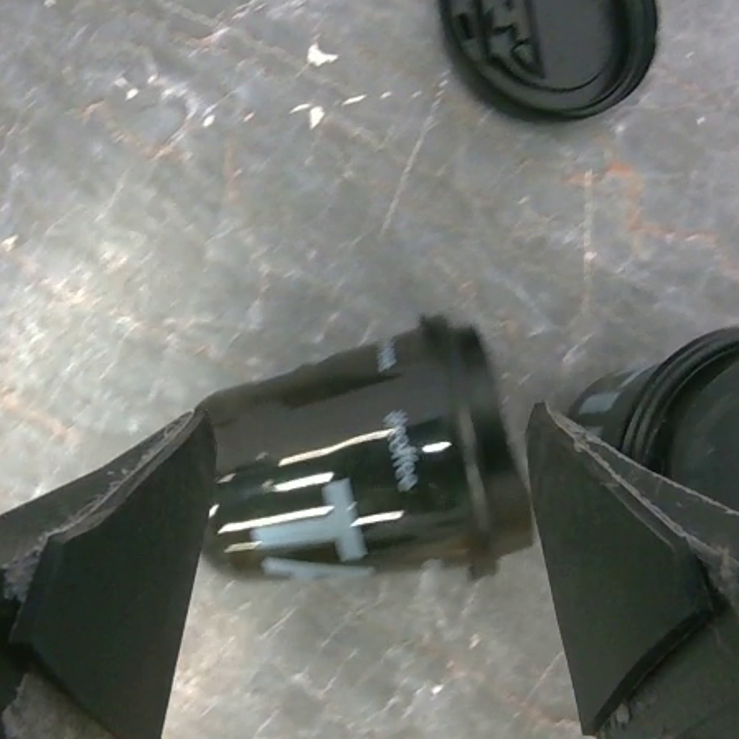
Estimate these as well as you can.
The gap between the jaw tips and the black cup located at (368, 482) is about 6.3 cm.
